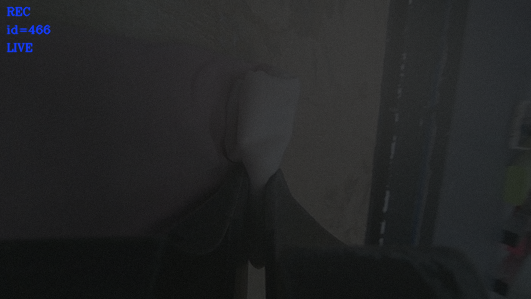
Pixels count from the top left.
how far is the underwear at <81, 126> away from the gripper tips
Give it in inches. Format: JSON {"result_in": 3}
